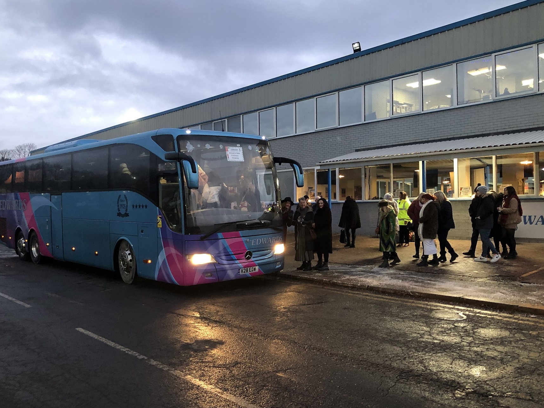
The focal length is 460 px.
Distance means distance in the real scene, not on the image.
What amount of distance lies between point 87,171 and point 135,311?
197 inches

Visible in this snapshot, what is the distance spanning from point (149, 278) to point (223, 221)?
2.03 metres

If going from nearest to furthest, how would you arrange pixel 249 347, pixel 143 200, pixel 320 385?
pixel 320 385
pixel 249 347
pixel 143 200

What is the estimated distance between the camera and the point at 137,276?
33.9 feet

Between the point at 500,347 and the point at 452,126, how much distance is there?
12.9 metres

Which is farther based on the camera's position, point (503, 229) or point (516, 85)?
point (516, 85)

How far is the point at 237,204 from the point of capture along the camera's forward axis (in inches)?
350

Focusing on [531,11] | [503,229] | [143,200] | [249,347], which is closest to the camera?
[249,347]

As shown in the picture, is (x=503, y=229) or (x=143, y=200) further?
(x=503, y=229)

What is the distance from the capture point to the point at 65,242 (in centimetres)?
1228

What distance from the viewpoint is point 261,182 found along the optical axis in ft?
30.7

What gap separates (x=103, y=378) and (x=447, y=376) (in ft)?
11.1

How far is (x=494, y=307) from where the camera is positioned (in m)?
7.26

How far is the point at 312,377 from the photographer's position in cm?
444

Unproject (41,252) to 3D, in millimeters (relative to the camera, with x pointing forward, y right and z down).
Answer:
(13573, -6755, 1418)

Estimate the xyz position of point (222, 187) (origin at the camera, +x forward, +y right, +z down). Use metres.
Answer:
(8.75, -0.94, -0.31)

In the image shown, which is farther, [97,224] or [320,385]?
[97,224]

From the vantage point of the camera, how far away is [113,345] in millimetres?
5652

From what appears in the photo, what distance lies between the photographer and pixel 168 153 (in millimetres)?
8296

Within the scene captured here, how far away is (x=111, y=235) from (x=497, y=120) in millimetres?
12866

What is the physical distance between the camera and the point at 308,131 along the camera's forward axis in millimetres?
22481

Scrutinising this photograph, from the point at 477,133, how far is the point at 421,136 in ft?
7.25

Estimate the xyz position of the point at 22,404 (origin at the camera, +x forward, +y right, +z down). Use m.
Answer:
(4.03, -2.17, 1.74)
